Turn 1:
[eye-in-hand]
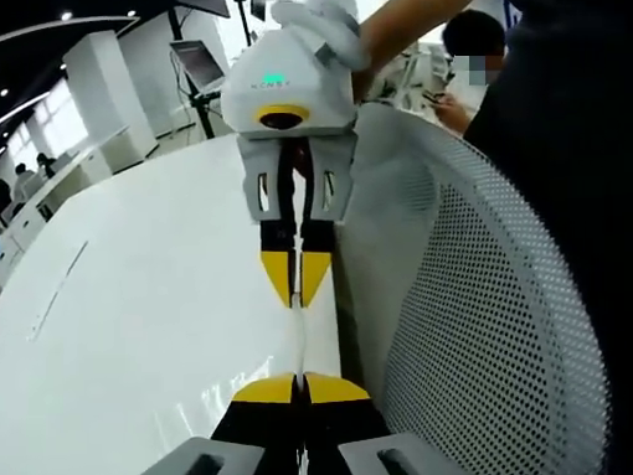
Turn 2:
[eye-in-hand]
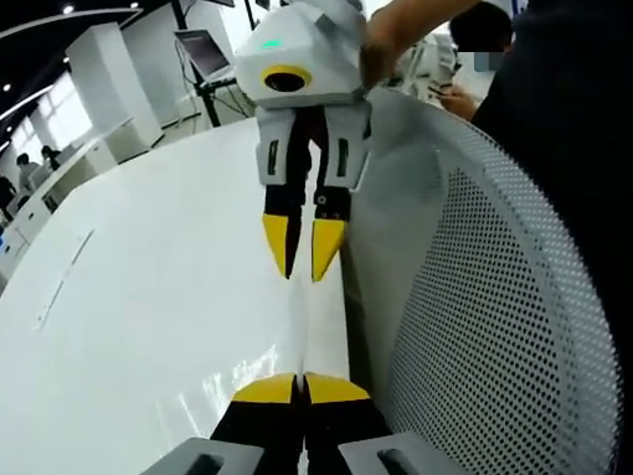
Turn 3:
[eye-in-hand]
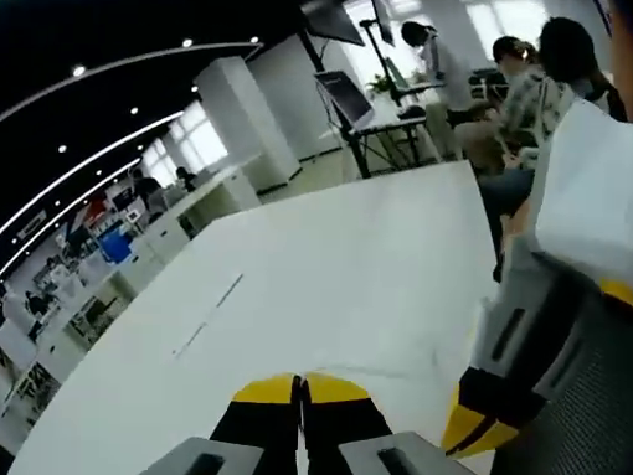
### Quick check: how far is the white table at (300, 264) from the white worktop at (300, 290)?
about 94 millimetres

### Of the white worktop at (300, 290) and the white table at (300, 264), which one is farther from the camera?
the white table

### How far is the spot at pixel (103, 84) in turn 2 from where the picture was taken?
about 2643 millimetres

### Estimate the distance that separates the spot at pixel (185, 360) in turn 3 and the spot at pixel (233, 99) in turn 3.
about 4622 millimetres

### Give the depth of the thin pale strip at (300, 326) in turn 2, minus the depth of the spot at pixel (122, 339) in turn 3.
-403 millimetres

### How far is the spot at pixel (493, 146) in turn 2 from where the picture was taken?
about 147 millimetres

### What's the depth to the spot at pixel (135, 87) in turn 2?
about 3201 millimetres

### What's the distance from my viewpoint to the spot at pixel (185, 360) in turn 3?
about 450 millimetres

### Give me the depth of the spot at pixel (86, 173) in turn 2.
about 2168 millimetres

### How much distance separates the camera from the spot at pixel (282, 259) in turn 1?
about 185 millimetres

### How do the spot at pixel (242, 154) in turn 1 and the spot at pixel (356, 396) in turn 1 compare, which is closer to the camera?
the spot at pixel (356, 396) in turn 1

